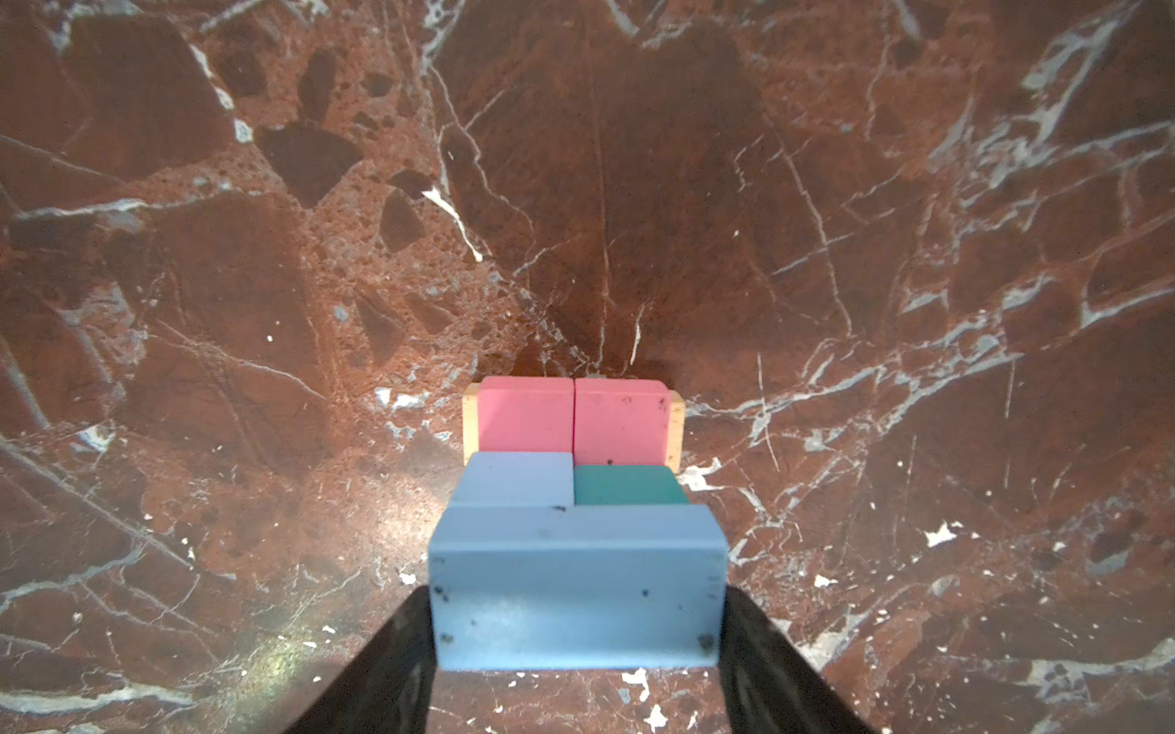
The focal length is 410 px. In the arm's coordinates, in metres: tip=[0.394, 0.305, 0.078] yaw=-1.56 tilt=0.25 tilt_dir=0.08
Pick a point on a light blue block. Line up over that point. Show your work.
Light blue block: pixel (585, 587)
Going straight down, the gripper lands at: (568, 606)
Error right in the image ~ 0.004 m
Error up in the image ~ 0.011 m
Image right, in the arm's axes = (cos(yaw), sin(yaw)) = (cos(-1.56), sin(-1.56)) = (0.011, -1.000)
Image up, in the arm's axes = (-sin(yaw), cos(yaw)) = (1.000, 0.011)
Move = error right * image right + error up * image up = 0.004 * (0.011, -1.000) + 0.011 * (1.000, 0.011) = (0.011, -0.004) m
Goal = tip + move = (0.394, 0.305) + (0.011, -0.004) = (0.405, 0.301) m
Distance to move = sqrt(0.011**2 + (-0.004)**2) = 0.012 m
Lined up before the move (within 0.02 m)? 0.012 < 0.02, so yes
